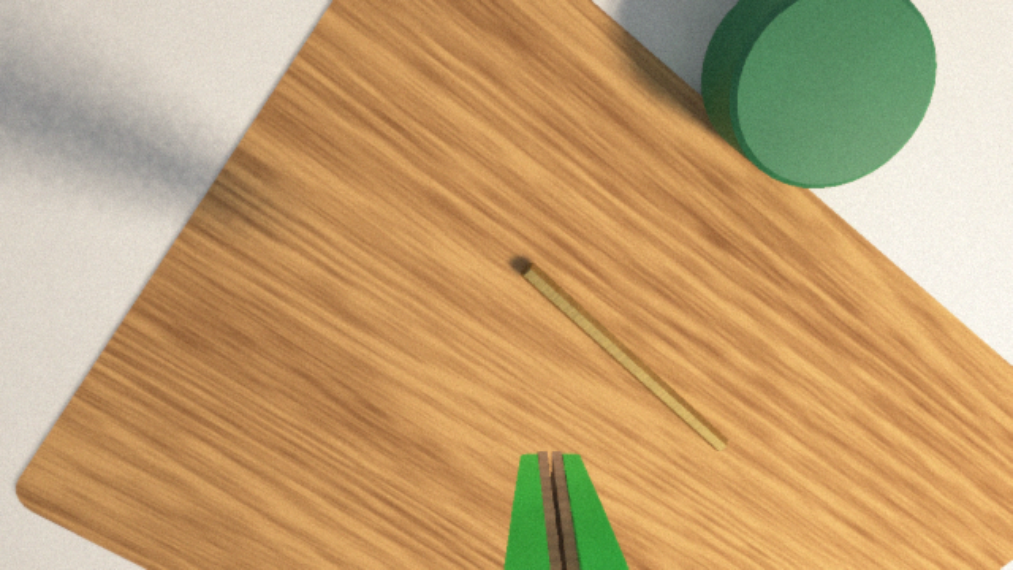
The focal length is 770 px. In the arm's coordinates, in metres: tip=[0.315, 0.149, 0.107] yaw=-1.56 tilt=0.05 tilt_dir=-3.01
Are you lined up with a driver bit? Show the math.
Driver bit: at (622, 355)
Going straight down, the gripper lands at: (530, 314)
Offset right in the image ≈ 0.025 m
Offset up in the image ≈ -0.010 m
Image right, in the arm's axes = (cos(yaw), sin(yaw)) = (cos(-1.56), sin(-1.56)) = (0.011, -1.000)
Image up, in the arm's axes = (-sin(yaw), cos(yaw)) = (1.000, 0.011)
Move = offset right × image right + offset up × image up = 0.025 × (0.011, -1.000) + (-0.010) × (1.000, 0.011) = (-0.010, -0.025) m
Goal = tip + move = (0.315, 0.149) + (-0.010, -0.025) = (0.305, 0.124) m
Distance to move = √((-0.010)² + (-0.025)²) = 0.027 m
Lined up (within 0.02 m)? 0.027 ≥ 0.02, so no
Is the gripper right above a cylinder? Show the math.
Cylinder: at (819, 84)
Going straight down, the gripper lands at: (530, 314)
Offset right in the image ≈ 0.057 m
Offset up in the image ≈ 0.063 m
Image right, in the arm's axes = (cos(yaw), sin(yaw)) = (cos(-1.56), sin(-1.56)) = (0.011, -1.000)
Image up, in the arm's axes = (-sin(yaw), cos(yaw)) = (1.000, 0.011)
Move = offset right × image right + offset up × image up = 0.057 × (0.011, -1.000) + 0.063 × (1.000, 0.011) = (0.064, -0.056) m
Goal = tip + move = (0.315, 0.149) + (0.064, -0.056) = (0.379, 0.093) m
Distance to move = √(0.064² + (-0.056)²) = 0.085 m
Lined up (within 0.02 m)? 0.085 ≥ 0.02, so no
